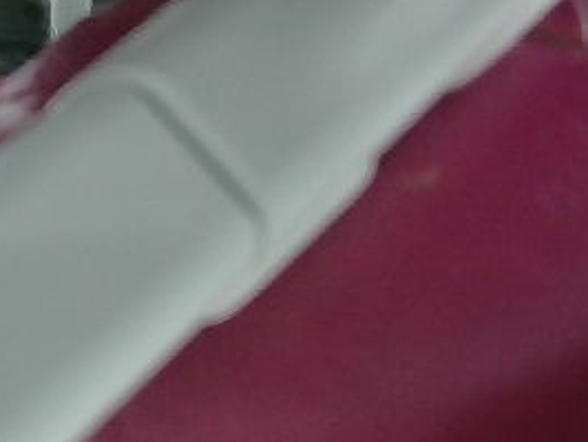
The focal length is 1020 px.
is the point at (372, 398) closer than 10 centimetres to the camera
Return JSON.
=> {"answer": true}
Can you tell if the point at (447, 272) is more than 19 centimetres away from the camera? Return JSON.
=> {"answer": false}
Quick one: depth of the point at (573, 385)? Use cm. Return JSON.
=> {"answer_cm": 8.2}
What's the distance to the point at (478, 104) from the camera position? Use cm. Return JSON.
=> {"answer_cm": 8.3}
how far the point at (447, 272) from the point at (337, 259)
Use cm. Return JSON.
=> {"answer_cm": 0.8}
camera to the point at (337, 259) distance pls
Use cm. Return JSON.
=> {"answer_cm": 8.0}
